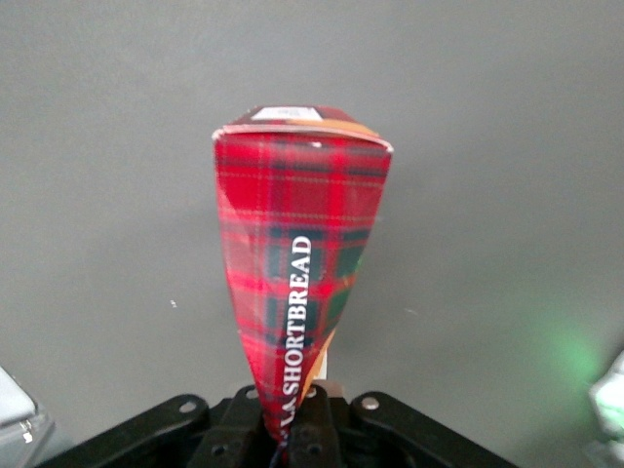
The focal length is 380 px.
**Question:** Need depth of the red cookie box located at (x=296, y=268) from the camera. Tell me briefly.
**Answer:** Roughly 8.4 cm from the viewpoint.

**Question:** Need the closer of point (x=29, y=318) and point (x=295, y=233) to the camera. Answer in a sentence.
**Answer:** That's point (x=295, y=233).

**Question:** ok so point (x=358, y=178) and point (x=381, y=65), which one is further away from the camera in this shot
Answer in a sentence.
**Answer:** Point (x=381, y=65) is further away.

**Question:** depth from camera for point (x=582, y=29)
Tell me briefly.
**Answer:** 31.8 cm from the camera.

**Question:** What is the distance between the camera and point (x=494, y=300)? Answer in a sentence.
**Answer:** Its depth is about 41.2 cm.

